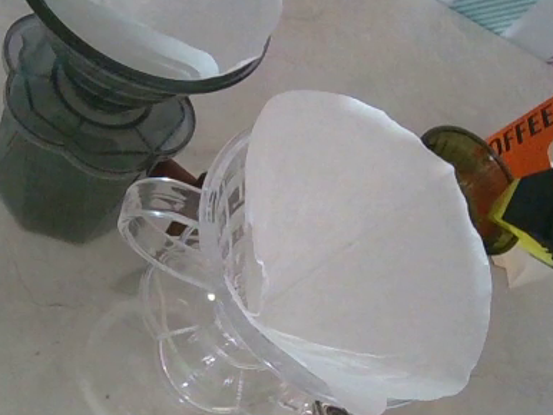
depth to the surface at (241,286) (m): 0.15
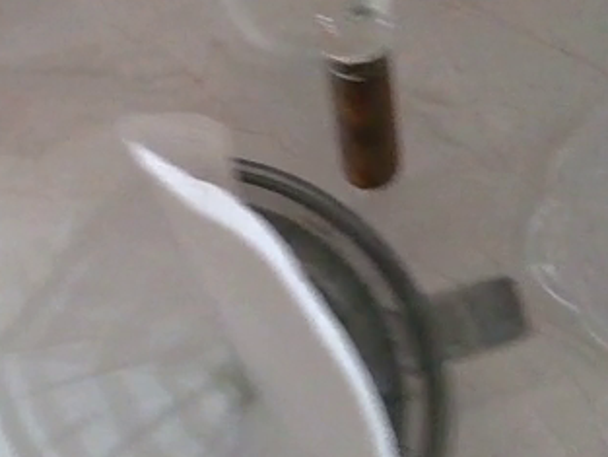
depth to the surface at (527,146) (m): 0.32
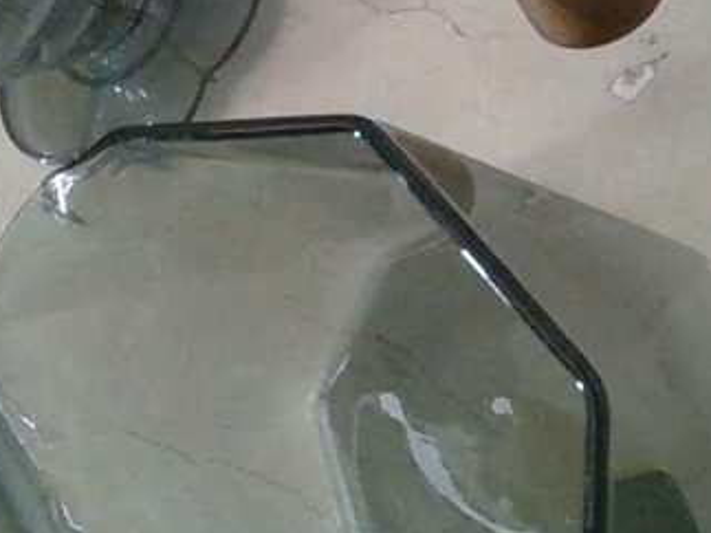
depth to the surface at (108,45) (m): 0.21
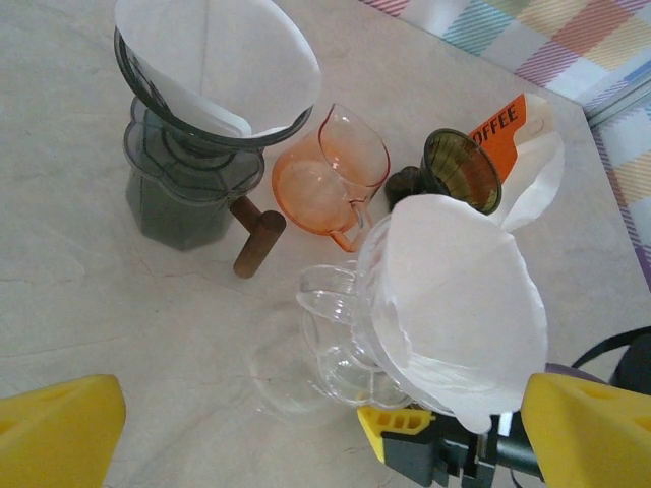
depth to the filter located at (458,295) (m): 0.19
